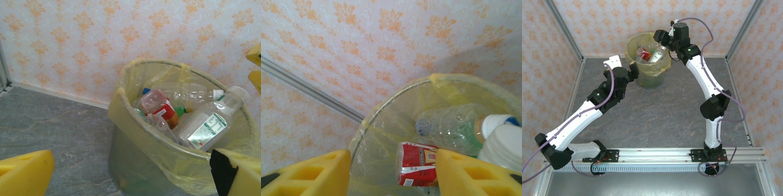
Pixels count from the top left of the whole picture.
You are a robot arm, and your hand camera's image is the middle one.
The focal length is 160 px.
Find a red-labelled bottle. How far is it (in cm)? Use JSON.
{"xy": [418, 169], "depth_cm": 21.4}
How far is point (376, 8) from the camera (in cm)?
29.3
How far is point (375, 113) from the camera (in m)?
0.286
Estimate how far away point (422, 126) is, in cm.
27.8
